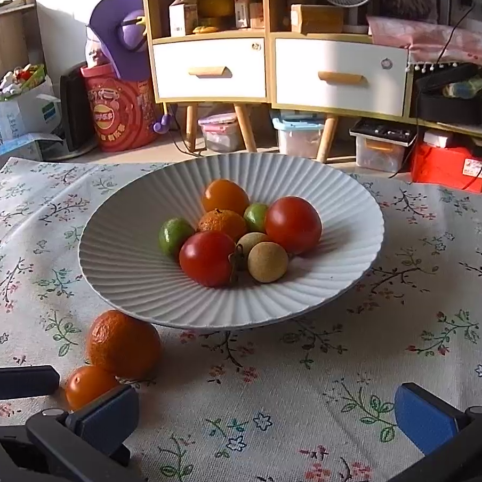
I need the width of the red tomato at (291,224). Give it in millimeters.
39 mm

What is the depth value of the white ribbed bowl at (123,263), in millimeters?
252 mm

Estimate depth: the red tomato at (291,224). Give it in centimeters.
24.7 cm

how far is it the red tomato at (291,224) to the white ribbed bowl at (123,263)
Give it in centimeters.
11.3 cm

